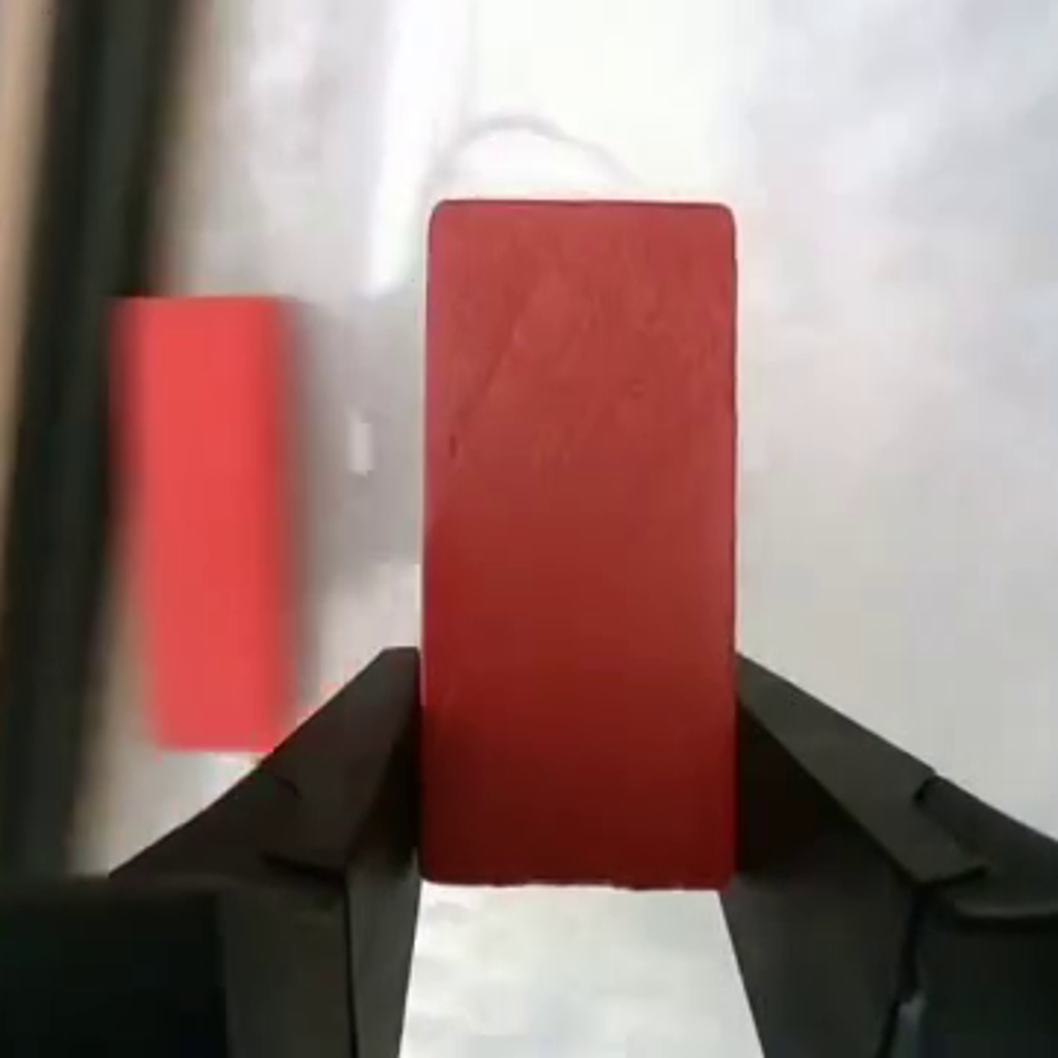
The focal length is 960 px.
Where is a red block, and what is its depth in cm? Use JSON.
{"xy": [577, 724], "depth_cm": 8.5}
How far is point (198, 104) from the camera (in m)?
0.189
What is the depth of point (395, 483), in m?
0.201
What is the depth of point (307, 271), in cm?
19.4
